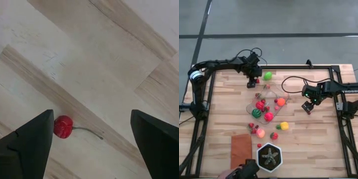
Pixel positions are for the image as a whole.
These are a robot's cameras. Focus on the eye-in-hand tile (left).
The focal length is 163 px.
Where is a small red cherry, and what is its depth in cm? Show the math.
Pixel: (63, 126)
Opposite edges: (63, 115), (63, 138)
Size in the image = 138 - 115 = 23 px
Real size ~ 2.3 cm
Depth = focal length * real size / size in the image = 163 * 2.3 / 23 = 16.3 cm
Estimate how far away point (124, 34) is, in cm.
15.5
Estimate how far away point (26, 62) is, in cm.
16.5
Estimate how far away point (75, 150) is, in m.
0.183
